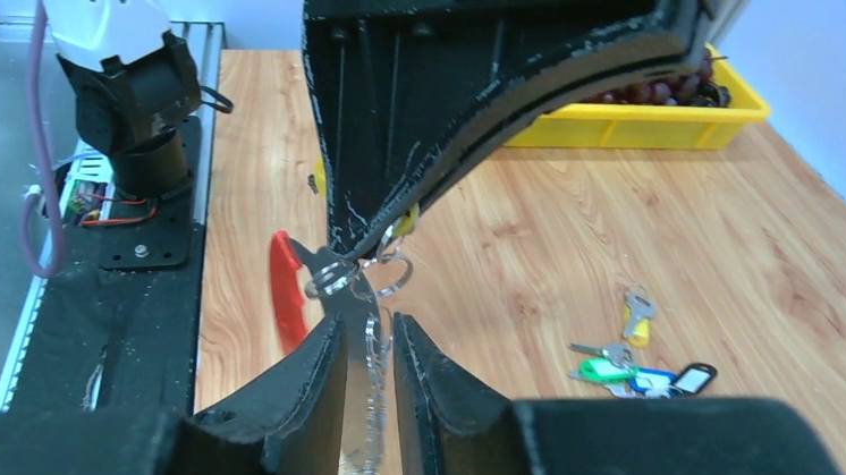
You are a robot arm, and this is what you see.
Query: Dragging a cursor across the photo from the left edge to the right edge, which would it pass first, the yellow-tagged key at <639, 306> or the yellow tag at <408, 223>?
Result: The yellow tag
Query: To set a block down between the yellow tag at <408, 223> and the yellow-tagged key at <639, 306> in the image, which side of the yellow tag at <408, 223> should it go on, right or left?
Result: Right
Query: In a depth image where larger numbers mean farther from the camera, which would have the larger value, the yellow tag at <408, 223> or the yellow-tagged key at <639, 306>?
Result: The yellow-tagged key
